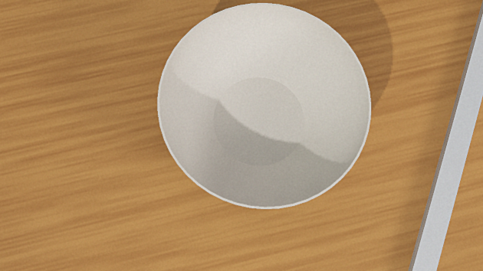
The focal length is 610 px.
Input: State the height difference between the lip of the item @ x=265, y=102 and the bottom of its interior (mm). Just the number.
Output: 38
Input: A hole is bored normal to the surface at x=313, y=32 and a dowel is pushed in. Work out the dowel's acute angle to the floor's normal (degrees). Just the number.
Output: 67
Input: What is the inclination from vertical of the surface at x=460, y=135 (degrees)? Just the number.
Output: 90
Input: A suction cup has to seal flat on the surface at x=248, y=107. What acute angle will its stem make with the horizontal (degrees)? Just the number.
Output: 90
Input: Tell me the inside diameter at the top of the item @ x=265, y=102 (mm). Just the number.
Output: 107
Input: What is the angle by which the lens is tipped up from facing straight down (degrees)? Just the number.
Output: 13
